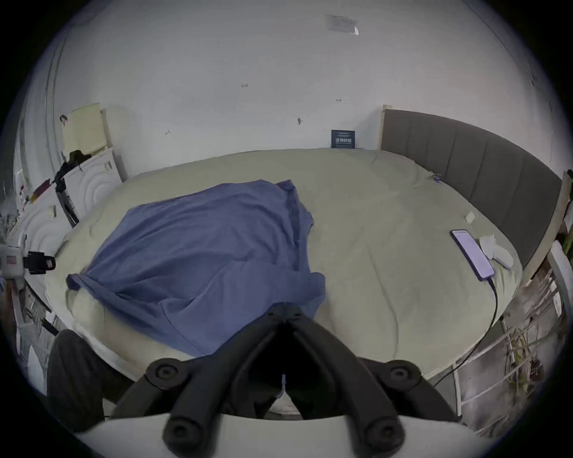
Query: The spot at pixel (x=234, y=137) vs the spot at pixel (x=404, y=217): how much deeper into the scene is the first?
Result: Approx. 68.0 cm
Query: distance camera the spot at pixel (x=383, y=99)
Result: Approx. 85.8 cm
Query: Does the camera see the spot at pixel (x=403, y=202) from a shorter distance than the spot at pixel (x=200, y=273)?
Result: No
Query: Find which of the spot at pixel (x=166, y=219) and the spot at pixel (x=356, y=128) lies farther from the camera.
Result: The spot at pixel (x=356, y=128)
